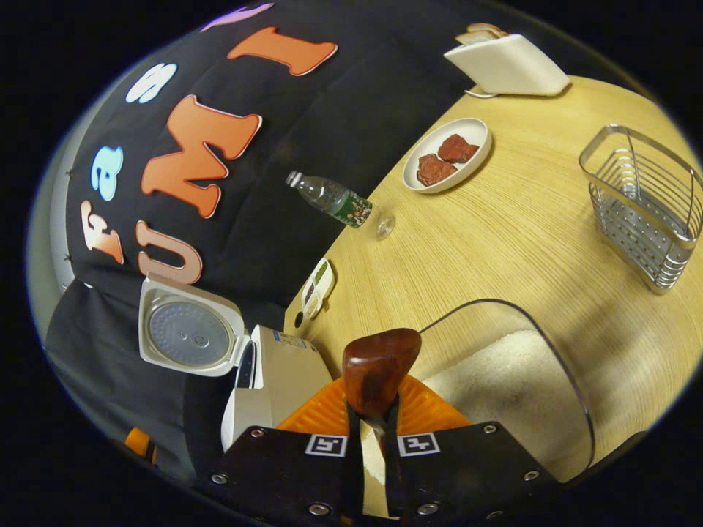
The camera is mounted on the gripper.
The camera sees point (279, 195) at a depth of 0.603 m.
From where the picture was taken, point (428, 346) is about 0.240 m away.
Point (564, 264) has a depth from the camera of 0.143 m.
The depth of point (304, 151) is 0.531 m.
